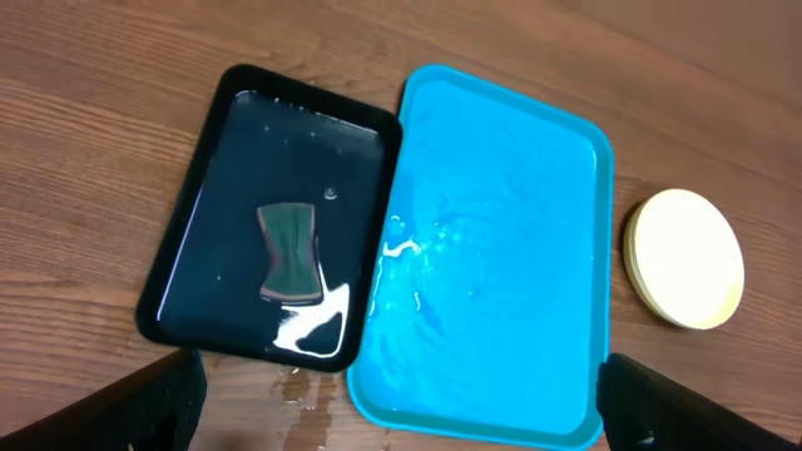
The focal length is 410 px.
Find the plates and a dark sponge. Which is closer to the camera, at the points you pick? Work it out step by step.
Plates: at (682, 261), depth ≈ 55.4 cm
Dark sponge: at (292, 254), depth ≈ 39.4 cm
Compare the depths: 39.4 < 55.4
Closer: dark sponge
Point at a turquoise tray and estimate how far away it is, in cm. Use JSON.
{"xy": [501, 251], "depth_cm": 47.7}
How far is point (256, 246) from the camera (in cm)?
39.2
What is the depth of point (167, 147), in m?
0.39
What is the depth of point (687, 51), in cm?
67.8
